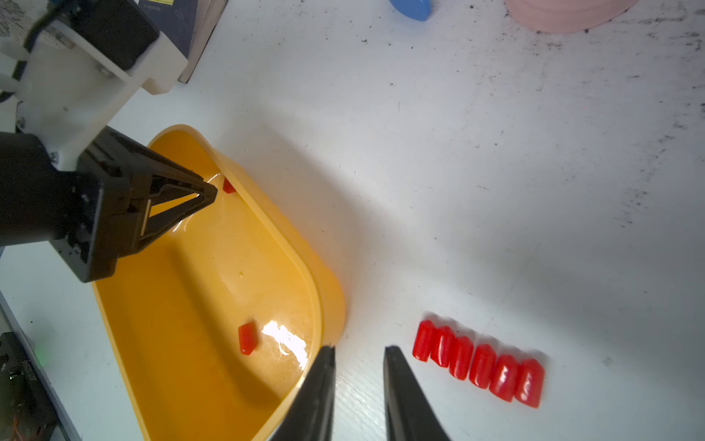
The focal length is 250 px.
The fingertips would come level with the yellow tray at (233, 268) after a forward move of 14 cm.
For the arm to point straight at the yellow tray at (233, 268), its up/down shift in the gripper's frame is 6 cm down.
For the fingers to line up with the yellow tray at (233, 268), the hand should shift 12 cm left.
